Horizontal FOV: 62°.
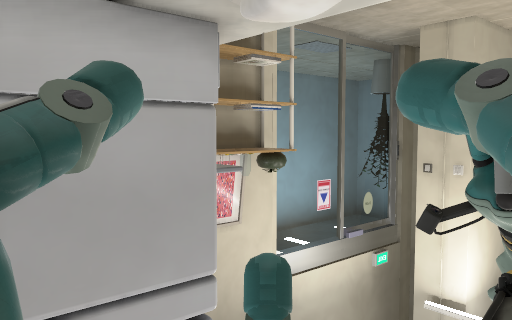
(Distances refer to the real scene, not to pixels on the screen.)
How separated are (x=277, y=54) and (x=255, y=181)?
3.349 feet

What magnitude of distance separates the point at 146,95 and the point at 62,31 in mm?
87

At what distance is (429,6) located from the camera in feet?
10.954

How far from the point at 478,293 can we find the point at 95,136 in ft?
14.872

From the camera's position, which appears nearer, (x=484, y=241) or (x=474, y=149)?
(x=474, y=149)

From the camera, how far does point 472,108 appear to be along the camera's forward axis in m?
0.094

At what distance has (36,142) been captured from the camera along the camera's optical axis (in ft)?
0.273

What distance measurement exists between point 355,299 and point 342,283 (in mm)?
312

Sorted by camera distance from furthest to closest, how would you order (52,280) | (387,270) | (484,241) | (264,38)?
1. (387,270)
2. (484,241)
3. (264,38)
4. (52,280)

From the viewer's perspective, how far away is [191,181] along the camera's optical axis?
434 millimetres

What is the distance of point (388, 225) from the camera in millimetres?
4896

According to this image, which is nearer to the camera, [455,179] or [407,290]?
[455,179]

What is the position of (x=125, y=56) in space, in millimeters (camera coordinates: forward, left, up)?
(382, 117, 93)

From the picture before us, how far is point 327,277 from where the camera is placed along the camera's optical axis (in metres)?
4.090

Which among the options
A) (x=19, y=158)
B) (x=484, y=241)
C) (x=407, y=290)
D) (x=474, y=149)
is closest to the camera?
(x=19, y=158)

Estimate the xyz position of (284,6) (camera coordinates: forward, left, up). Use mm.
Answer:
(190, -13, 68)

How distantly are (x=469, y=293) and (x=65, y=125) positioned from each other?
4350 mm

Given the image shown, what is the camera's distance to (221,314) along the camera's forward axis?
3.267m

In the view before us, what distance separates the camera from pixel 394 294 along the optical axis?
193.24 inches

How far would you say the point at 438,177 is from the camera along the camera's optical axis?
389.5cm

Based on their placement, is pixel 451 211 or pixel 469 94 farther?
pixel 451 211

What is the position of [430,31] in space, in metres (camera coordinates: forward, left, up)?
(3.891, -1.590, 1.171)

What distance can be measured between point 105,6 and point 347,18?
3.617 meters
